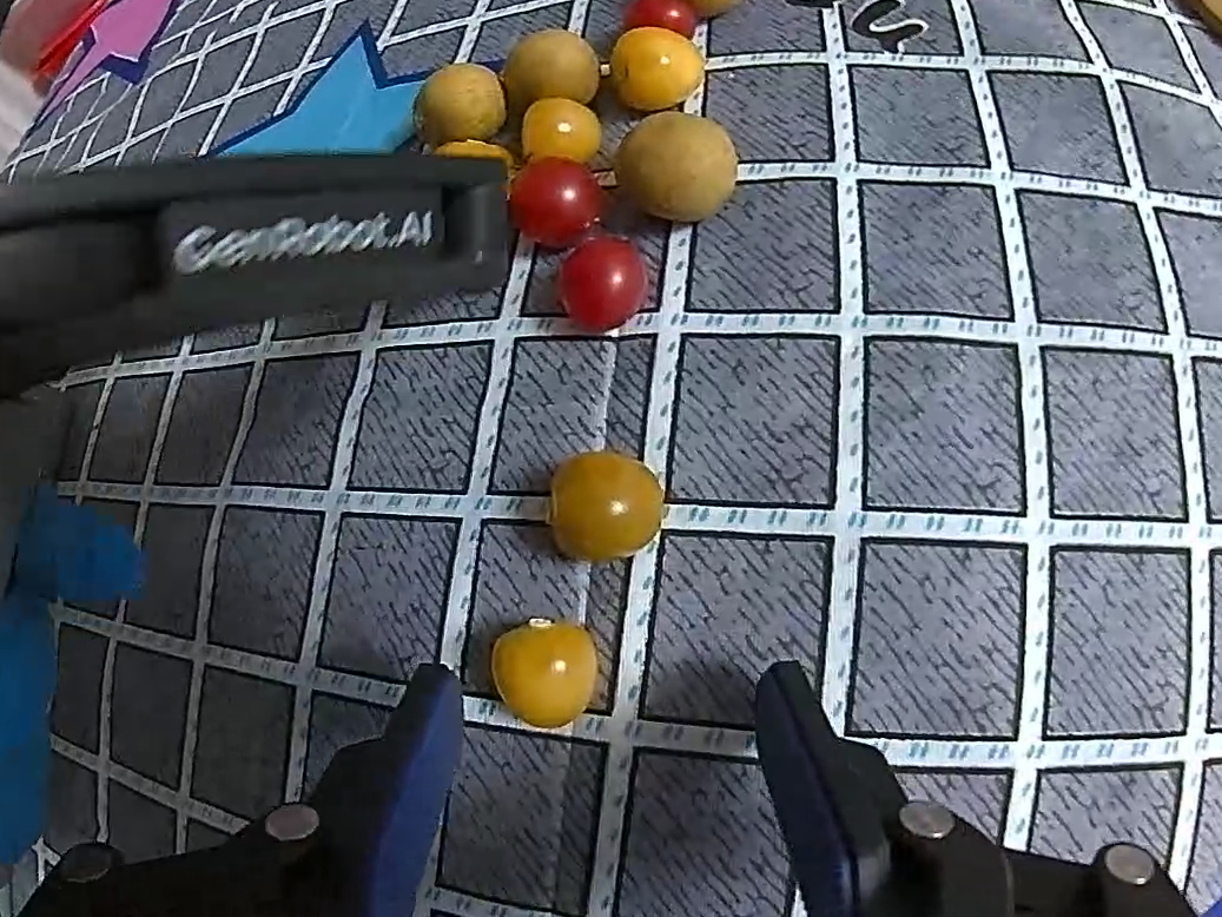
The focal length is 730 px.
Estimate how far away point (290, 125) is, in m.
0.223
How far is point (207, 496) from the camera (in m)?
0.184
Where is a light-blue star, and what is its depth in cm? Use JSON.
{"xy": [351, 106], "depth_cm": 21.4}
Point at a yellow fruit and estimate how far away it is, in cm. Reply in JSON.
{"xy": [653, 64], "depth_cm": 16.0}
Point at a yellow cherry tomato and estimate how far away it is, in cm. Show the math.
Location: (541, 660)
Opposite edges: (544, 619), (544, 727)
Apparent size = 727 - 619 = 108 px
Physical size ≈ 2.1 cm
Depth = focal length * physical size / apparent size = 730 * 2.1 / 108 = 14.2 cm
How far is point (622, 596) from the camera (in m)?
0.145
